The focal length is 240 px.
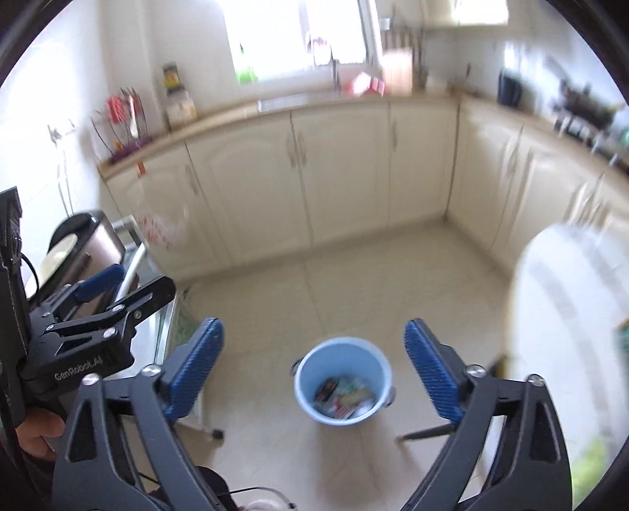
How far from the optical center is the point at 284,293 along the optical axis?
1187 millimetres

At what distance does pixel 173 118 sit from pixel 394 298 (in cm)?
150.2

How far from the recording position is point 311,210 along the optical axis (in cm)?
115.9

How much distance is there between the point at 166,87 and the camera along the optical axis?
0.94 metres

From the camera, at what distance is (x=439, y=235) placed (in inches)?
54.34

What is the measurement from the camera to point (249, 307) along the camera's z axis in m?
1.14

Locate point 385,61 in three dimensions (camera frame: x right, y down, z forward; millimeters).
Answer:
(430, -1130, 1052)

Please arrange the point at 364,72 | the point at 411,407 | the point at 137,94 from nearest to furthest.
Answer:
the point at 411,407 → the point at 137,94 → the point at 364,72

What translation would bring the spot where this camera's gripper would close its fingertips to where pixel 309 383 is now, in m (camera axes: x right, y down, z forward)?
(-0.008, 0.384, 0.572)

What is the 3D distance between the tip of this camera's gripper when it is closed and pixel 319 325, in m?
0.94

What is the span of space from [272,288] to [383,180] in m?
0.78

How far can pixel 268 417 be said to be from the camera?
28.66 inches

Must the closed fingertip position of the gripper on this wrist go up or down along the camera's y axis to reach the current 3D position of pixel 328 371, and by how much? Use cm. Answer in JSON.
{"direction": "down", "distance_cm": 35.0}

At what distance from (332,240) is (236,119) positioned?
2.564ft

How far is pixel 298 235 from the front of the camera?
1.23 metres

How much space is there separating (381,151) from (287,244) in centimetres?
66.2

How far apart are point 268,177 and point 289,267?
0.52 m

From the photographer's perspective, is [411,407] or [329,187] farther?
[329,187]

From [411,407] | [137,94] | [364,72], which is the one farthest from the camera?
[364,72]

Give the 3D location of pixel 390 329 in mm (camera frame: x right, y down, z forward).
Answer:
(336, 326, 960)

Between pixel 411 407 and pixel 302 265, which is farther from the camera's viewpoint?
pixel 302 265

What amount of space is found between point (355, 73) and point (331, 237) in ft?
3.57

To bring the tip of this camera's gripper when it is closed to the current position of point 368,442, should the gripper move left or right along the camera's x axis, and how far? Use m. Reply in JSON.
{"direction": "right", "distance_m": 0.188}

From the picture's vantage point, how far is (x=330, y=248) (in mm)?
1330

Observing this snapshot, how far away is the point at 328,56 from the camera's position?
1.08 metres

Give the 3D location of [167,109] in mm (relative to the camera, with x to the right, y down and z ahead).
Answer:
(-808, -806, 1001)

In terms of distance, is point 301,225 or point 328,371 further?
point 301,225
